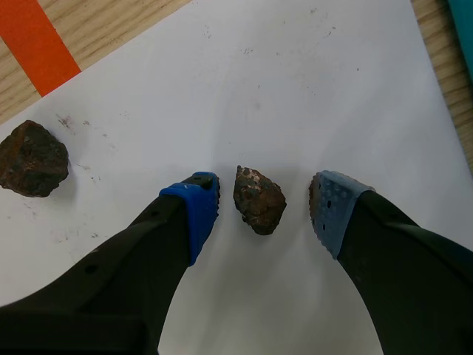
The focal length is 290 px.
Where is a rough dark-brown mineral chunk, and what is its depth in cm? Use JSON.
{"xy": [33, 158], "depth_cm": 10.5}
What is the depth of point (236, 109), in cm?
11.4
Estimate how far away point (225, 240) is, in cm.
12.8
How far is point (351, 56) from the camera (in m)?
0.107
